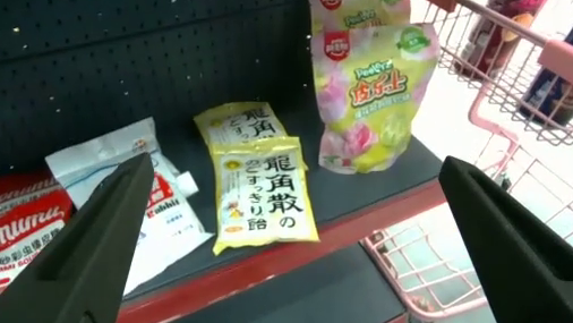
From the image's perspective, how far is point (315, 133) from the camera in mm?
621

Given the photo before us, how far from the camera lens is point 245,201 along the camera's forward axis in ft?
1.578

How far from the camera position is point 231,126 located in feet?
1.966

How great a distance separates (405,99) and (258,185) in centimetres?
23.0

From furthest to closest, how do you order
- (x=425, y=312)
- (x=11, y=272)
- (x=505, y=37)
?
1. (x=425, y=312)
2. (x=505, y=37)
3. (x=11, y=272)

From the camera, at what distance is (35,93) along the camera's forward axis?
1.618ft

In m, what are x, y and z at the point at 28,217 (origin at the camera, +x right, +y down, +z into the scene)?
(-0.305, 0.066, 0.423)

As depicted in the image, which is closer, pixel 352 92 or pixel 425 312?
pixel 352 92

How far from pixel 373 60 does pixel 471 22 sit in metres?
0.185

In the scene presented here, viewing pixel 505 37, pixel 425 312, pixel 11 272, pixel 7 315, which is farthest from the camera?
pixel 425 312

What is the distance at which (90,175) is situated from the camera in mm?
471

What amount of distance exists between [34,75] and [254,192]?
327 millimetres

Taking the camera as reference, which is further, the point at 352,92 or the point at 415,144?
the point at 415,144

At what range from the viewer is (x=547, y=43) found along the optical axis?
0.430m

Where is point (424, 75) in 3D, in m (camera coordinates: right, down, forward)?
(0.181, -0.113, 0.506)

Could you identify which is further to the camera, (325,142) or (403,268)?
(403,268)

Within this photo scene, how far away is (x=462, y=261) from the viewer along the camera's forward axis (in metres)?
1.076

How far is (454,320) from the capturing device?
91.3cm

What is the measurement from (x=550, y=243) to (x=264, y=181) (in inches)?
16.86

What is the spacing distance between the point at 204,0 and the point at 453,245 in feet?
3.177

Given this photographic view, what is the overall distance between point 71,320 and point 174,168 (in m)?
0.473

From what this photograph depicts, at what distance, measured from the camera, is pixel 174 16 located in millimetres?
521

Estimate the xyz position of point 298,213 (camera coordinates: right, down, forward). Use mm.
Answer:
(15, 68, 474)
